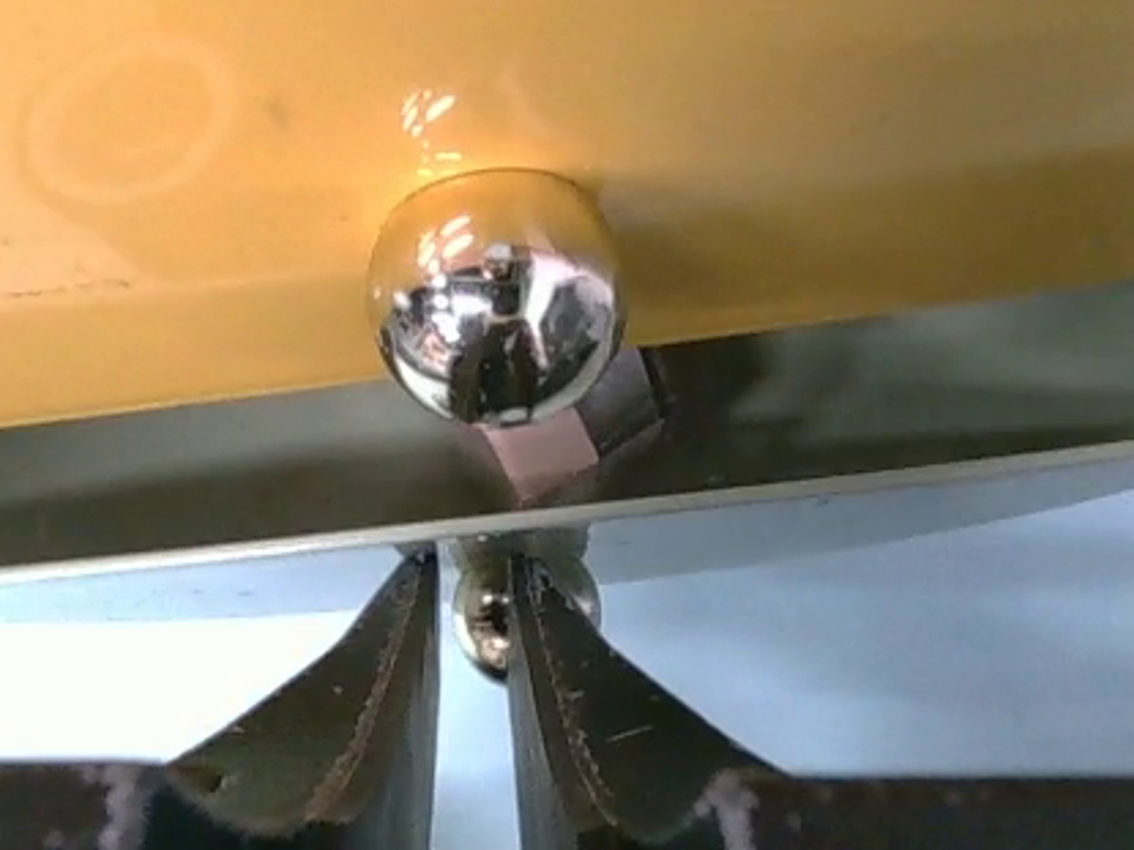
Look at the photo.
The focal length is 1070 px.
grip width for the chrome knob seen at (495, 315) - 2.0 cm
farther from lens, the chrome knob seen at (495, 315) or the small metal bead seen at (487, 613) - the small metal bead
